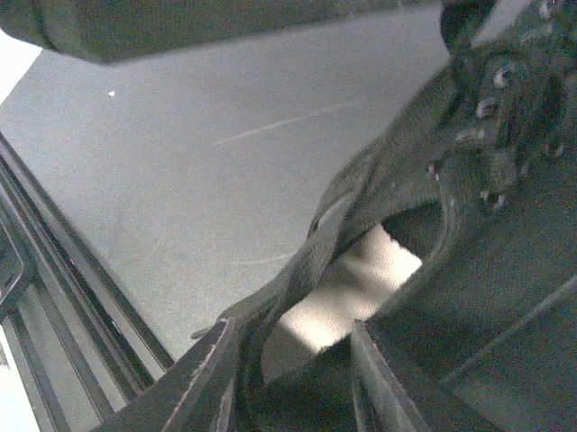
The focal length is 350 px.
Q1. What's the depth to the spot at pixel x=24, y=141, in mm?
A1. 393

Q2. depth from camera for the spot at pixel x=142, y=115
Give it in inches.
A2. 11.8

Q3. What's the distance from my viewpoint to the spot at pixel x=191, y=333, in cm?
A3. 19.2

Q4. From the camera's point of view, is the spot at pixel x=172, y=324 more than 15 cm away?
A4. yes

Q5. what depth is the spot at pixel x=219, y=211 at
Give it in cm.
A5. 21.6

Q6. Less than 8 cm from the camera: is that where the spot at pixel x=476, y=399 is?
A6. no

